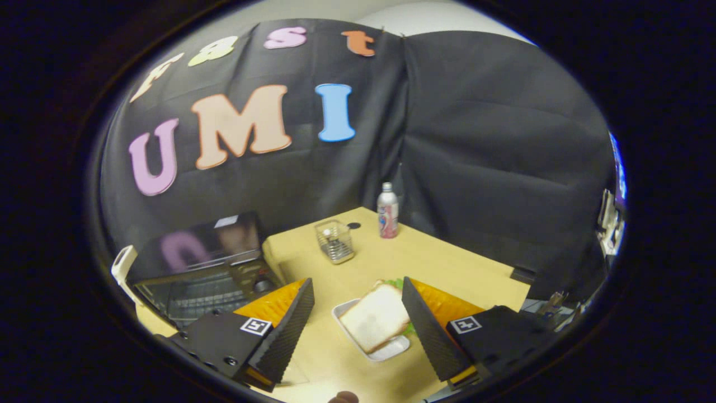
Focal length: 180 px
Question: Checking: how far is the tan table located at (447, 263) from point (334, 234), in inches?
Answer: Around 11.9 inches.

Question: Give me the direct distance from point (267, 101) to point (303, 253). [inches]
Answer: Around 24.4 inches.

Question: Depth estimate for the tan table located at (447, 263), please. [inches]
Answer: Around 16.4 inches.

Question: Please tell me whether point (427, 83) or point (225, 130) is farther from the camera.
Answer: Point (427, 83).

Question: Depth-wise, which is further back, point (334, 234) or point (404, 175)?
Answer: Point (404, 175).

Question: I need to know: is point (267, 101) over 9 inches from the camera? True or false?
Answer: True.

